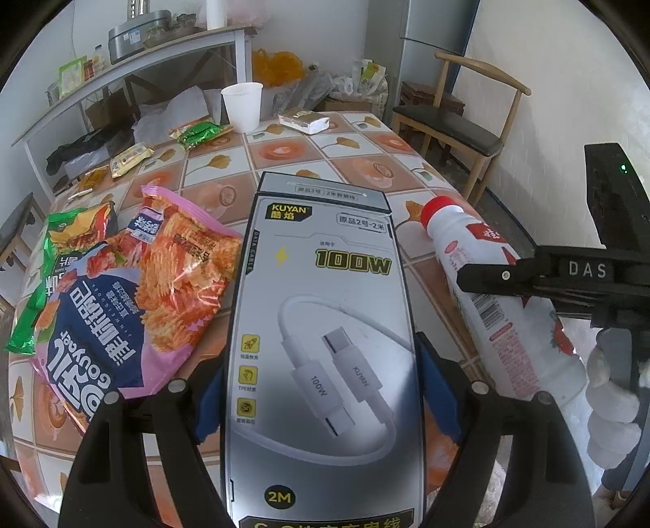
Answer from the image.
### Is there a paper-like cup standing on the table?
Yes, a white cup stands near the table's far edge.

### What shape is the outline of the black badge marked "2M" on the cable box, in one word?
Circle

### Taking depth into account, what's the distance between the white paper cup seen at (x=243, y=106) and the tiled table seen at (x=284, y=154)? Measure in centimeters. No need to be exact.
14 cm.

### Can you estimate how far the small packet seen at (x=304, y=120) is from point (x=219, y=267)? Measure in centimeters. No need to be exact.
33 cm.

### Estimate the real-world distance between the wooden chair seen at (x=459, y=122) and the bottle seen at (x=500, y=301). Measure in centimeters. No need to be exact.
102 cm.

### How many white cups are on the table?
One cup

